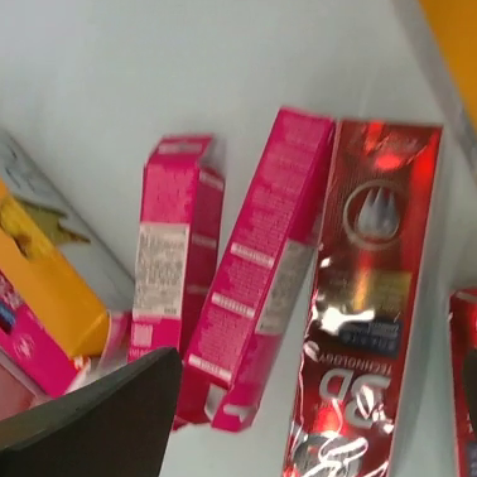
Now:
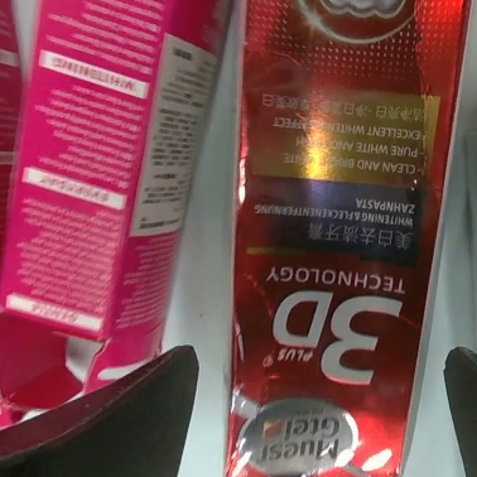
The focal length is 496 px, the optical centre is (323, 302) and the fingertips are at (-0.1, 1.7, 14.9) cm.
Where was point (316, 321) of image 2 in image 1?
[343, 387]
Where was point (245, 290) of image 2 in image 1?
[306, 365]
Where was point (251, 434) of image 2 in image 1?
[300, 452]
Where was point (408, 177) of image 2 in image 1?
[395, 312]
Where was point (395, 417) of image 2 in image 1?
[383, 452]
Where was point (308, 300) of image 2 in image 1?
[340, 375]
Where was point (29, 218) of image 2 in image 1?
[208, 320]
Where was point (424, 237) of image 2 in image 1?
[402, 344]
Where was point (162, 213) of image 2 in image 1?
[272, 323]
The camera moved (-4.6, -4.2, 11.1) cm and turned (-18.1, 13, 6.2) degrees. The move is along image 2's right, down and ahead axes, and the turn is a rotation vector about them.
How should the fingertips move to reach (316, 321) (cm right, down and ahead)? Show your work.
Match in image 1: (343, 387)
Lens distortion: small
With the camera's turn undone = (343, 387) rotated by (18.1, -13, -6.2) degrees = (229, 232)
Disparity in y = 232 − 321 = -89 px
Pixels from centre = 232 − 302 = -70 px
Depth = (focal length × move down − pixels from centre × move ahead) ÷ disparity = (496 × (-4.2) − (-70) × 11.1) ÷ (-89) = (-2083.2 − (-777)) ÷ (-89) = -1306.2 ÷ (-89) = 14.7 cm
Right of the camera = (x − centre x) × depth ÷ focal length = (316 − 323) × 14.7 ÷ 496 = -0.2 cm
Down from the camera = (y − centre y) × depth ÷ focal length = (321 − 302) × 14.7 ÷ 496 = 0.6 cm
From the fingertips = (right, down, depth) − fingertips = (-0.2, 0.6, 14.7) − (-0.1, 1.7, 14.9) = (-0.1, -1.1, -0.2) cm
Between the fingers? maybe
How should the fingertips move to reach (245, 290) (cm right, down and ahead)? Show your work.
Match in image 1: (306, 365)
Lens distortion: small
With the camera's turn undone = (306, 365) rotated by (18.1, -13, -6.2) degrees = (188, 214)
Disparity in y = 214 − 290 = -76 px
Pixels from centre = 214 − 302 = -88 px
Depth = (focal length × move down − pixels from centre × move ahead) ÷ disparity = (496 × (-4.2) − (-88) × 11.1) ÷ (-76) = (-2083.2 − (-976.8)) ÷ (-76) = -1106.4 ÷ (-76) = 14.6 cm
Right of the camera = (x − centre x) × depth ÷ focal length = (245 − 323) × 14.6 ÷ 496 = -2.3 cm
Down from the camera = (y − centre y) × depth ÷ focal length = (290 − 302) × 14.6 ÷ 496 = -0.4 cm
From the fingertips = (right, down, depth) − fingertips = (-2.3, -0.4, 14.6) − (-0.1, 1.7, 14.9) = (-2.2, -2.1, -0.3) cm
Between the fingers? maybe
